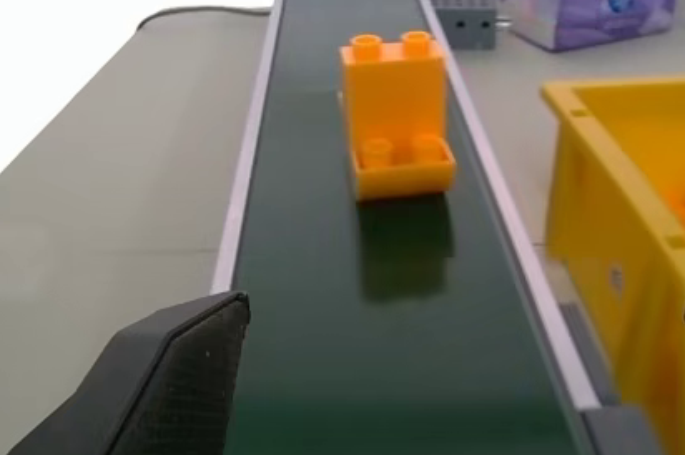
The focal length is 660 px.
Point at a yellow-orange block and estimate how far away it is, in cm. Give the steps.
Pixel: (393, 78)
Endpoints: (389, 44), (405, 194)
Size in pixels = √((405 − 389)² + (194 − 44)²) = 151 px
Physical size ≈ 4.6 cm
Depth = focal length × physical size / size in pixels = 660 × 4.6 / 151 = 20.1 cm
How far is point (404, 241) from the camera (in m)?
0.19
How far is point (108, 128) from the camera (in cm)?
43.0
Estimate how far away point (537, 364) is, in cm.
15.5
